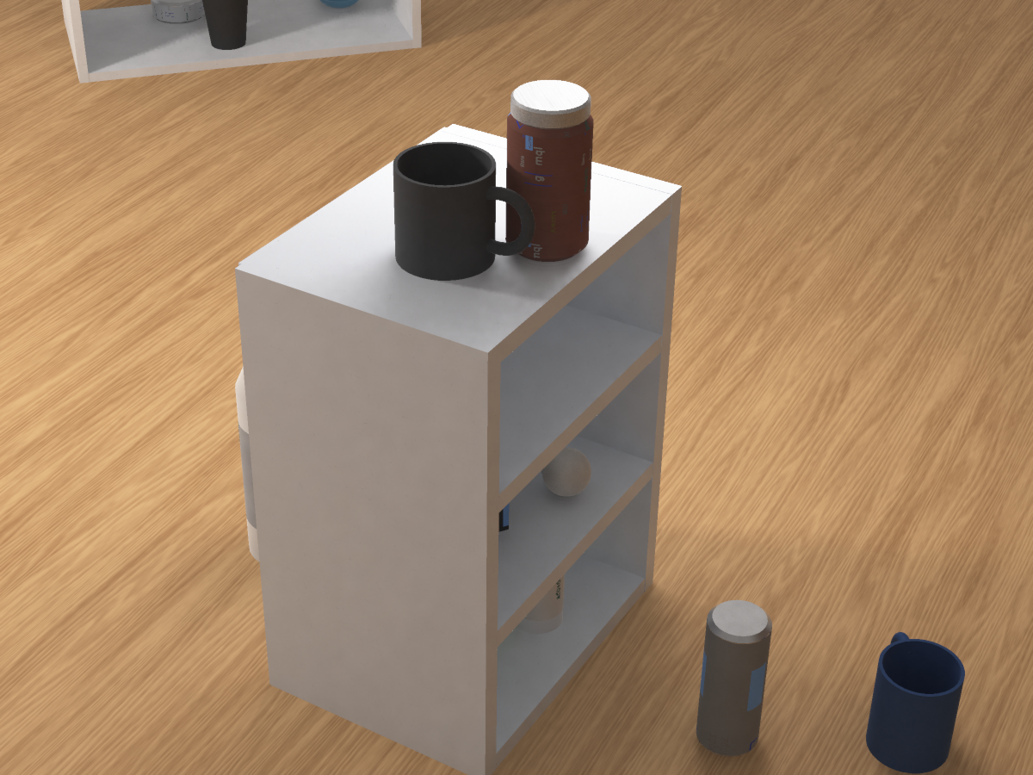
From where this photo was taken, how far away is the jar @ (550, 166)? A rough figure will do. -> about 4 feet
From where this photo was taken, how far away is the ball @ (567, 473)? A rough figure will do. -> about 5 feet
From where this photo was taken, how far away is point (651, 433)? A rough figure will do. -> about 5 feet
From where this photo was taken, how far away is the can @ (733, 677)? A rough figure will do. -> about 5 feet
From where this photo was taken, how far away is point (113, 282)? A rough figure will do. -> about 7 feet
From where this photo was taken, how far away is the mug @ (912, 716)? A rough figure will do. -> about 5 feet
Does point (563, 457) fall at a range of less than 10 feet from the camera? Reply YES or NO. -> YES
